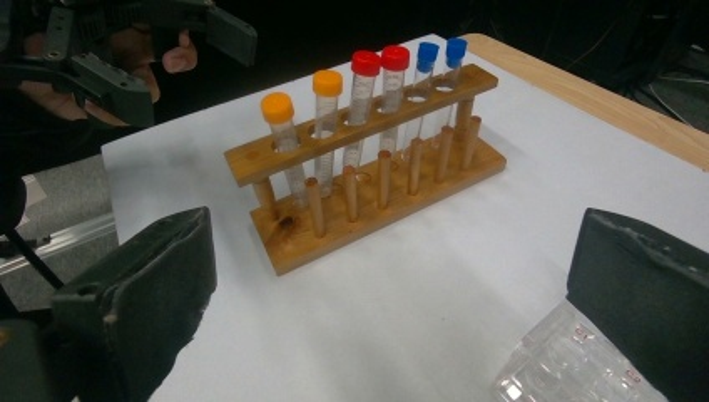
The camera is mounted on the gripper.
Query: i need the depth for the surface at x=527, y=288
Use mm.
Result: about 272 millimetres
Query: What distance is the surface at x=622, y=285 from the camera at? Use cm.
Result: about 7.1 centimetres
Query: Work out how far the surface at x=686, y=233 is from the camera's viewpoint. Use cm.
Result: about 29.6 centimetres
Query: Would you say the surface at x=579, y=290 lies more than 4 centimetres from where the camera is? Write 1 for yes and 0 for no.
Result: 1
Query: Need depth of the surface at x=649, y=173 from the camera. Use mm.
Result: about 345 millimetres
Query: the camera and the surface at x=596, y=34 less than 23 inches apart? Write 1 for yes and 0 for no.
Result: 0
